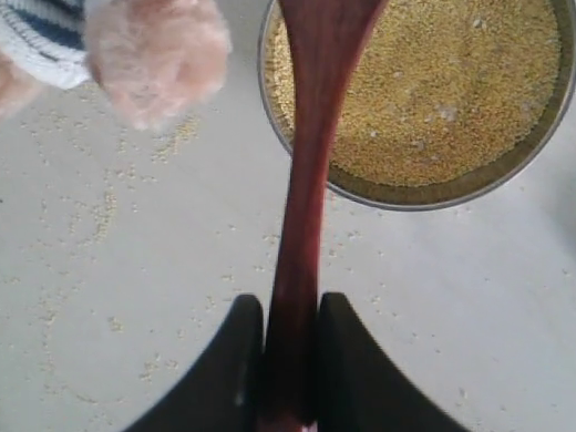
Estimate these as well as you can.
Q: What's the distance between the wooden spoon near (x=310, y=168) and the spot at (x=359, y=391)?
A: 4.4 cm
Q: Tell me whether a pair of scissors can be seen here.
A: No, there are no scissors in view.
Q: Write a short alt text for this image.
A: A gripper holds a dark reddish utensil over a pan of golden grains.
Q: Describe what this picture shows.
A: A gripper with dark fingers holds a long reddish-brown utensil that reaches over a round metal container of small golden grains, with more grains scattered on a pale surface and a fluffy pink object with a striped knit part at the upper left.
